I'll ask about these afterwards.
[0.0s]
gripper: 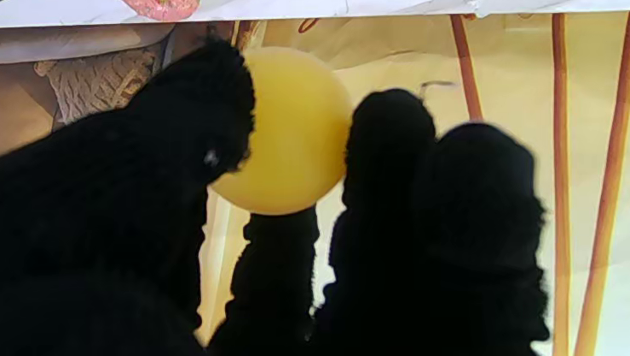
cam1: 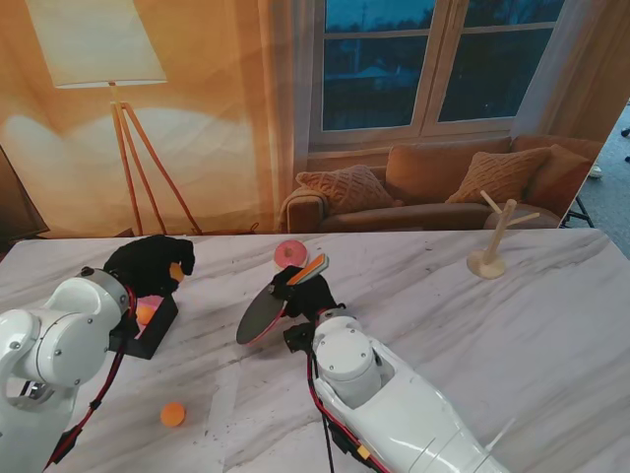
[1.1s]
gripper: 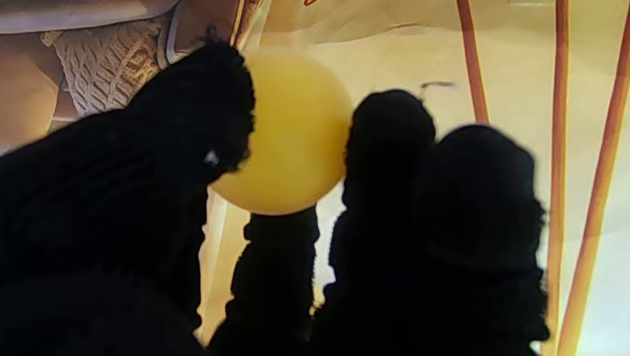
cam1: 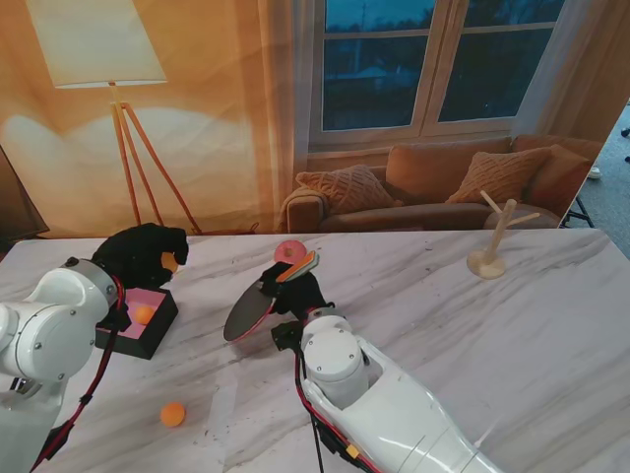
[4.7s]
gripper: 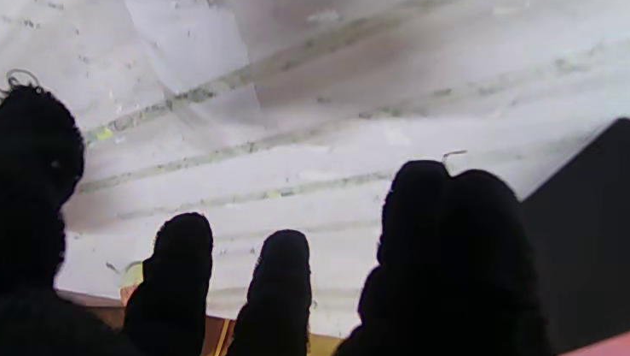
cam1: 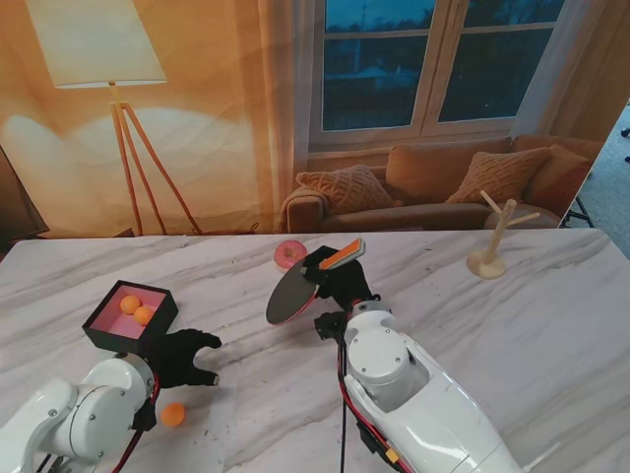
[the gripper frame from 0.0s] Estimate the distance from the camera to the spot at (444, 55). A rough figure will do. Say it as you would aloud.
five hundred forty millimetres
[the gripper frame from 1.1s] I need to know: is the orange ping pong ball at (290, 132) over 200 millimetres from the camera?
no
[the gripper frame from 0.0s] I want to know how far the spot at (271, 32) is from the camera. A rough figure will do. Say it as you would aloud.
five hundred ninety-one millimetres
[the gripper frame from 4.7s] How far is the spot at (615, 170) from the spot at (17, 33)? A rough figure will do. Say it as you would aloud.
two hundred fifty-two millimetres
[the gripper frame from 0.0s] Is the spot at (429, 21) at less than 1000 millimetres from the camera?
yes
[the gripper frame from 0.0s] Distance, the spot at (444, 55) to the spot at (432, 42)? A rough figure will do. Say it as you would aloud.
twenty-one millimetres
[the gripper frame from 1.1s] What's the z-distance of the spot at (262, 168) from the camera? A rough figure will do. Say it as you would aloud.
one hundred fifteen millimetres
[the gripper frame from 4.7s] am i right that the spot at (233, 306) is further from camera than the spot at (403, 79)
yes
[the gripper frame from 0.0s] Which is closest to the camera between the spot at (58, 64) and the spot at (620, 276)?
the spot at (620, 276)
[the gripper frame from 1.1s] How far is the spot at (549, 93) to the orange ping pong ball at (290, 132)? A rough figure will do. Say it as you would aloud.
four hundred sixty-two millimetres
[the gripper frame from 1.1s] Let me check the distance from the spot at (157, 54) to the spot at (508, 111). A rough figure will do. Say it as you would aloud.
four hundred twenty-six millimetres
